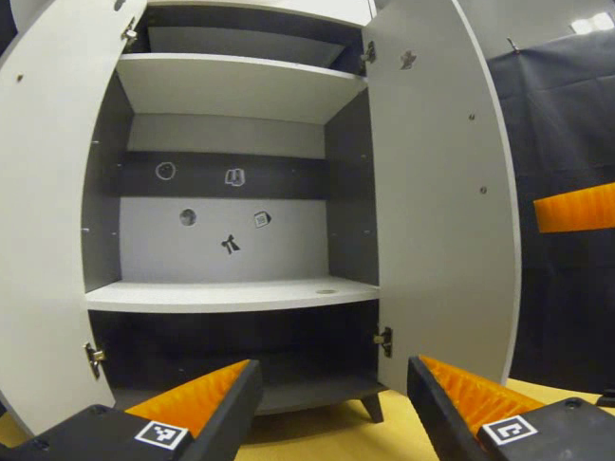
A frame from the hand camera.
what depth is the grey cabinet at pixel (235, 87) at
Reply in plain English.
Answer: Depth: 21.7 inches.
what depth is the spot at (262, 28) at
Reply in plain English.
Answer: Depth: 21.0 inches.
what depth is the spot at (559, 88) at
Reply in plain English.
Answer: Depth: 29.3 inches.
